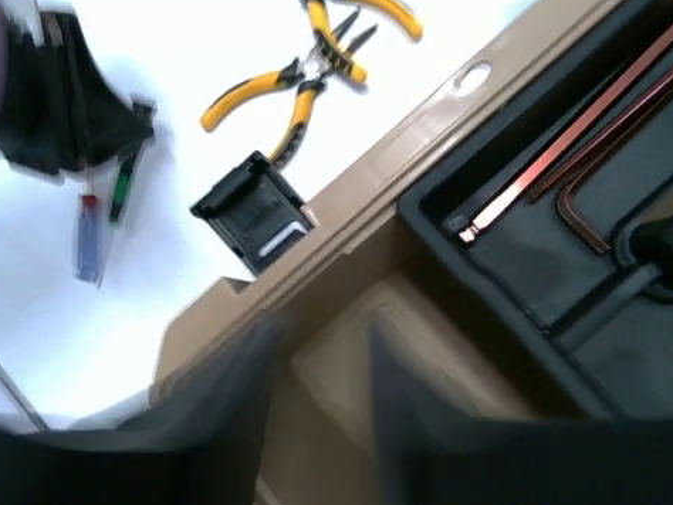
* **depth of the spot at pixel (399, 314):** 42.0 cm.
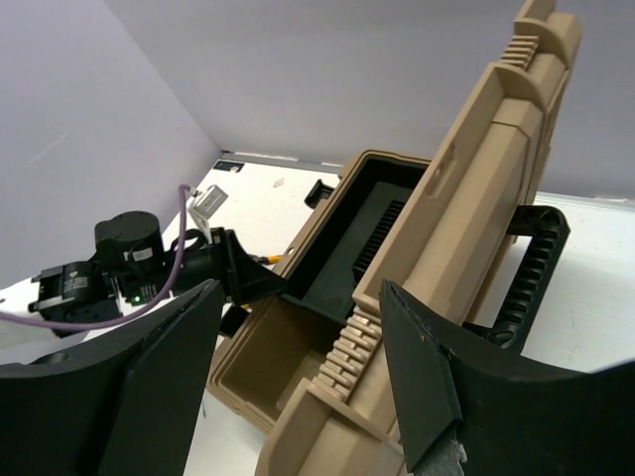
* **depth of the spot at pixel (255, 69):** 78.6 cm.
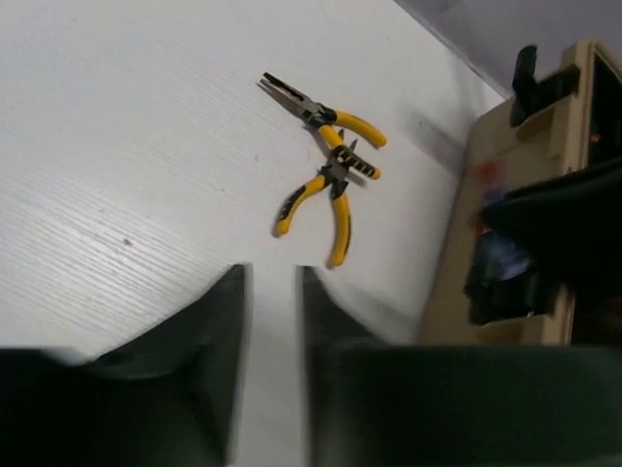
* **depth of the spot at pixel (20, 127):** 34.6 cm.
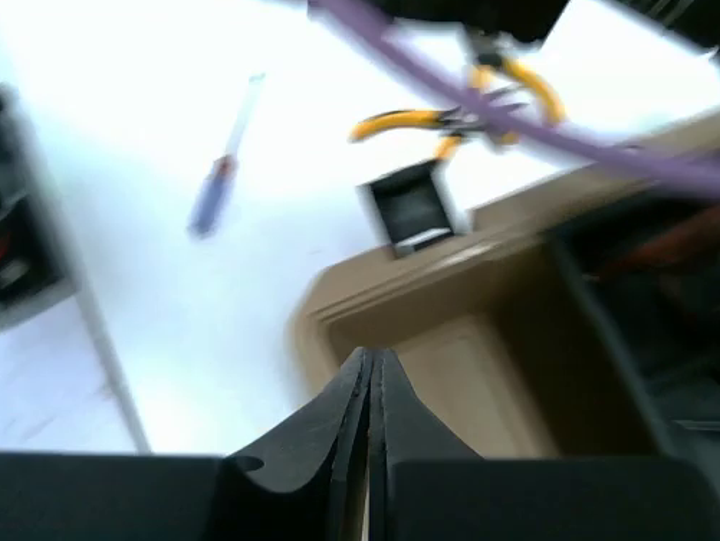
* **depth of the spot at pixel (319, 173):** 52.9 cm.
